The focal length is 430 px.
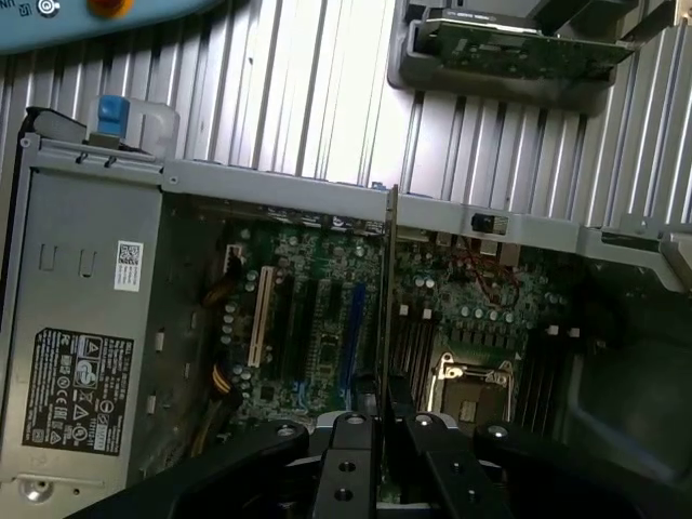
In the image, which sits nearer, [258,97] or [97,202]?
[97,202]

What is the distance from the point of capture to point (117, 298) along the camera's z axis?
0.222 m

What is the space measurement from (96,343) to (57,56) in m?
0.289

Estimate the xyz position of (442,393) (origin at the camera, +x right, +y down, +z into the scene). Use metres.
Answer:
(0.088, 0.116, 0.384)

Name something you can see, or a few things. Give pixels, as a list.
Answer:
- ram (388, 281)

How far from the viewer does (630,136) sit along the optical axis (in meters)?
0.402

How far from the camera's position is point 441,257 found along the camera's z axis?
14.90 inches

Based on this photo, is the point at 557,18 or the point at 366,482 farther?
the point at 557,18

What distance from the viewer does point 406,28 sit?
0.376 meters

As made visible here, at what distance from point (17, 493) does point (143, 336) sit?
0.106 m

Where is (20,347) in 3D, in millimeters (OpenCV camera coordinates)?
(-168, 43, 218)

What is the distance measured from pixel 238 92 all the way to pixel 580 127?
320 mm

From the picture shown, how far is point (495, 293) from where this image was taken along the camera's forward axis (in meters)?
0.385

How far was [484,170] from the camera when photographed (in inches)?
15.61

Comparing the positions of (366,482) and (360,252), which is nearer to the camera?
(366,482)

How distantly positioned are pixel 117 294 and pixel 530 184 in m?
0.355

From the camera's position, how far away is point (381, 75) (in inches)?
15.20

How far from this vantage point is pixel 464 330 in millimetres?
383
